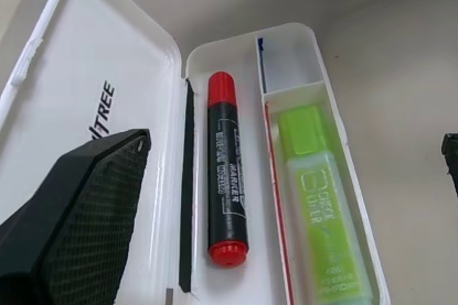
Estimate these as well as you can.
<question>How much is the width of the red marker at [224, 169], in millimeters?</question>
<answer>About 17 mm across.</answer>
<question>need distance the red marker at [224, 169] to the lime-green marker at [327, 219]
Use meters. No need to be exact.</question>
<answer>My estimate is 0.06 m.</answer>
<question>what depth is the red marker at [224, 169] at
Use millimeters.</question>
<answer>It's about 224 mm away.</answer>
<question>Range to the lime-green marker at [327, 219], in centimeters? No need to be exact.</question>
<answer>Depth: 20 cm.</answer>
